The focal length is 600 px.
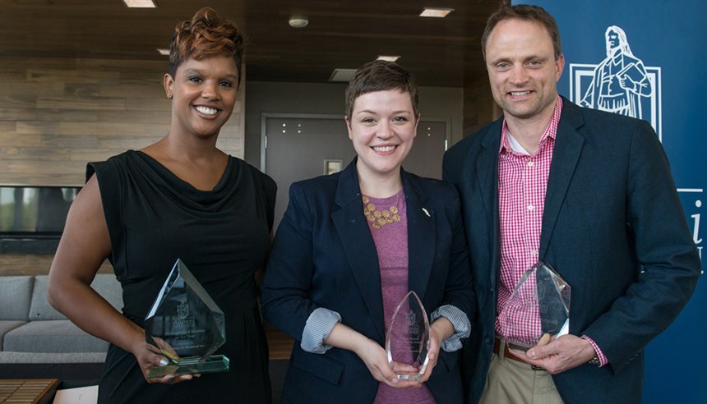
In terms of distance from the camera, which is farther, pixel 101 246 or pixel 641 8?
pixel 641 8

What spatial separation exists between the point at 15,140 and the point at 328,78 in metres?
3.60

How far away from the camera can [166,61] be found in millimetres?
6281

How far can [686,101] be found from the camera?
7.51 ft

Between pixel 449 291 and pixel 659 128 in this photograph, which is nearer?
pixel 449 291

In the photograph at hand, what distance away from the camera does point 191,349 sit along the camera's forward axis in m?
1.32

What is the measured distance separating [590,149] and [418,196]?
20.0 inches

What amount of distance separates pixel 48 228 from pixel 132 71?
6.03 feet

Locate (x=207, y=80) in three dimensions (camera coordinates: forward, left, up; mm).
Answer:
(1520, 371, 308)

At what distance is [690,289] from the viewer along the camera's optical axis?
161cm

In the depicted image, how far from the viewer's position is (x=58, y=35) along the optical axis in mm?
5457

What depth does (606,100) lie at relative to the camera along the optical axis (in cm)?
226

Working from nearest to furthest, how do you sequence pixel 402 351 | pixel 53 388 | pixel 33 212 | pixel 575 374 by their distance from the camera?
pixel 402 351, pixel 575 374, pixel 53 388, pixel 33 212

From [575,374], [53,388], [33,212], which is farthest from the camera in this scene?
[33,212]

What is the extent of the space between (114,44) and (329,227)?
494cm

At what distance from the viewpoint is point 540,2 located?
87.4 inches

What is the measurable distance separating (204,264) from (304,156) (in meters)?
6.52

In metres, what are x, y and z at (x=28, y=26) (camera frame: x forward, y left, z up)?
(5.21, 2.83, 1.53)

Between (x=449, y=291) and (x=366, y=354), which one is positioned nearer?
(x=366, y=354)

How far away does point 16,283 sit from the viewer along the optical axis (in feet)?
18.0

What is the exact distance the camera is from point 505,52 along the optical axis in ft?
5.63

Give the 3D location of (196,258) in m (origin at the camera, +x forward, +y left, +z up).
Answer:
(1.47, 0.38, -0.14)

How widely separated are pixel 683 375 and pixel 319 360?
4.98 feet
